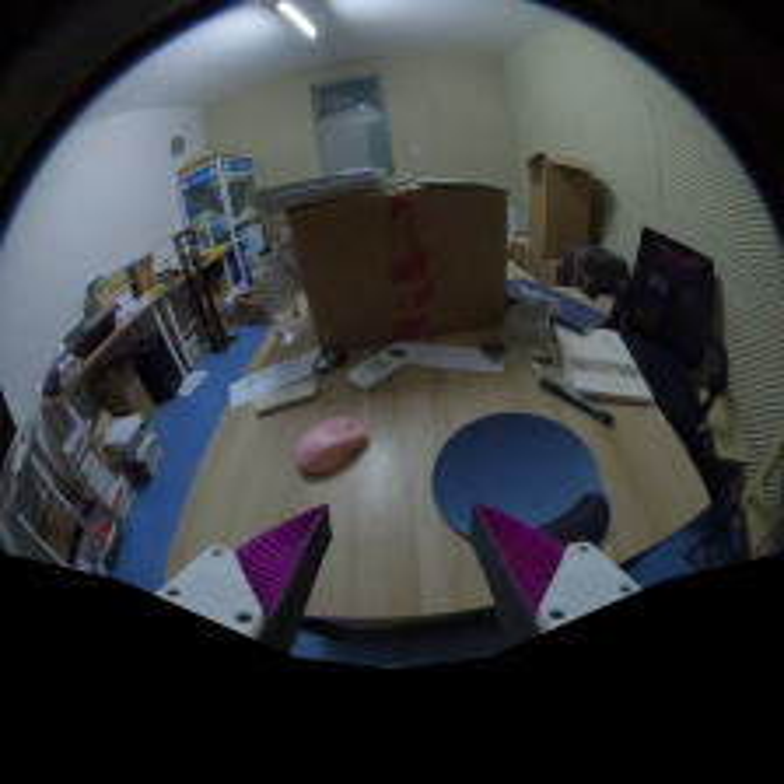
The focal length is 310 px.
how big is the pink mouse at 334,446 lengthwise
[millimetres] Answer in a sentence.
The longest measurement of the pink mouse at 334,446 is around 102 millimeters.
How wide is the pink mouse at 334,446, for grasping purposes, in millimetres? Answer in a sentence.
Measured across, the pink mouse at 334,446 comes to 67 millimeters.
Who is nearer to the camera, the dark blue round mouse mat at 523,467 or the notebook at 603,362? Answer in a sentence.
Comparing how far the dark blue round mouse mat at 523,467 and the notebook at 603,362 are from the camera, the nearer is the dark blue round mouse mat.
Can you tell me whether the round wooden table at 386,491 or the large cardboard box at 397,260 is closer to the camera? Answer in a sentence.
Out of the round wooden table at 386,491 and the large cardboard box at 397,260, closest to the camera is the round wooden table.
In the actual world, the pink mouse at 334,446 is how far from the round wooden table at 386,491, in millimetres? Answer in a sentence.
Going straight from the pink mouse at 334,446 to the round wooden table at 386,491 covers 93 millimeters.
